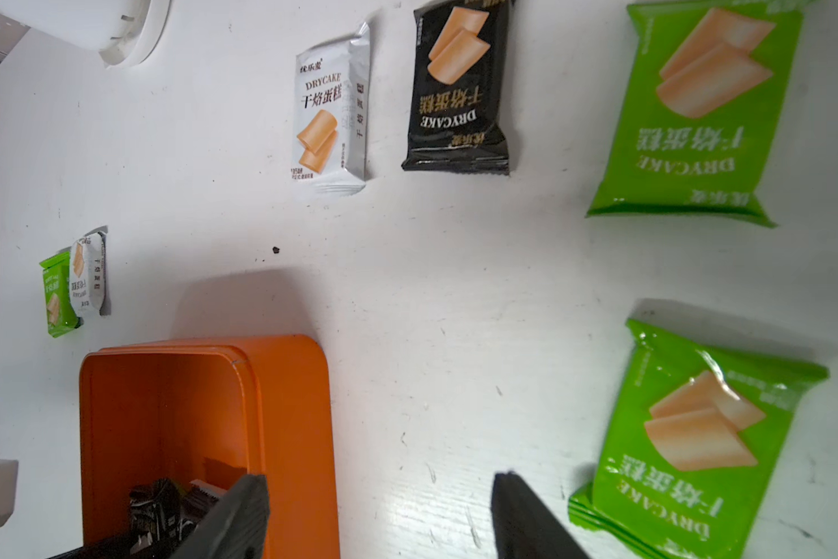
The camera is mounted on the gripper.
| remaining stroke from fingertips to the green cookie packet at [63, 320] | 27.0 centimeters |
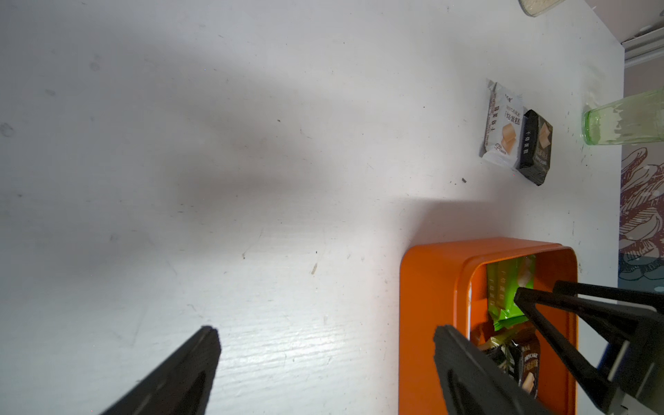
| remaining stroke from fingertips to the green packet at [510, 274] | 12.0 centimeters |
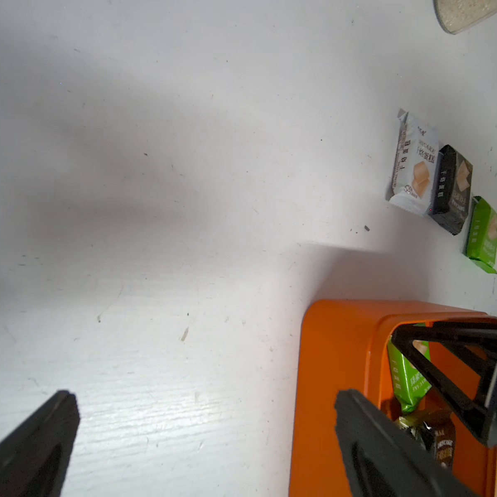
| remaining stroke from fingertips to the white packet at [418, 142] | 21.3 centimeters |
